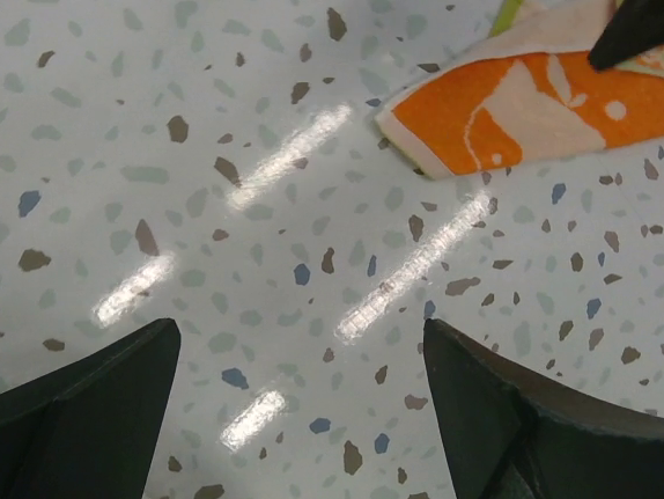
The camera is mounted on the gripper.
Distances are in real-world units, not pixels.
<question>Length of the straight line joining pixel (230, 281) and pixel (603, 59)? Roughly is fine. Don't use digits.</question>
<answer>twenty-six centimetres</answer>
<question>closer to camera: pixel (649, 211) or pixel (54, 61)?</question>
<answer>pixel (54, 61)</answer>
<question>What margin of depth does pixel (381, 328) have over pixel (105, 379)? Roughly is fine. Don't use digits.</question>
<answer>twenty-five centimetres</answer>
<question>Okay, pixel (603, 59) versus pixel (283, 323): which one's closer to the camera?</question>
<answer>pixel (603, 59)</answer>
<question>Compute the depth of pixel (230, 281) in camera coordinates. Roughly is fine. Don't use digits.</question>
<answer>thirty-two centimetres</answer>
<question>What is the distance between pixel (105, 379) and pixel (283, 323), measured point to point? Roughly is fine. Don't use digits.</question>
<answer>twenty-four centimetres</answer>
